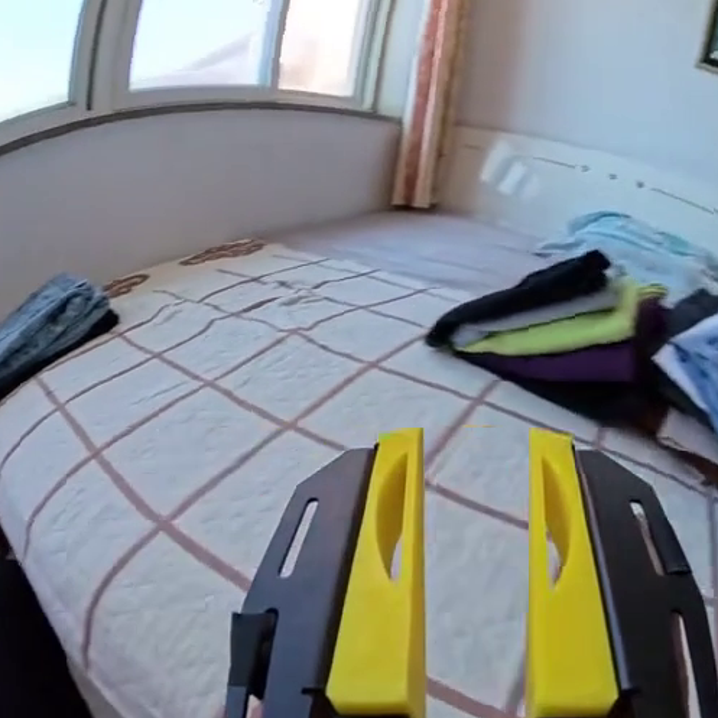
Where along the depth axis is the spot at (338, 428), counting from the camera?
[A] 17.3 inches
[B] 96.1 inches
[C] 54.3 inches
[D] 30.7 inches
A

The spot at (302, 639) is it farther from camera than the spot at (714, 189)?
[A] Yes
[B] No
B

What's nearer the camera in this picture, the spot at (621, 617) or the spot at (616, 318)?
[A] the spot at (621, 617)
[B] the spot at (616, 318)
A

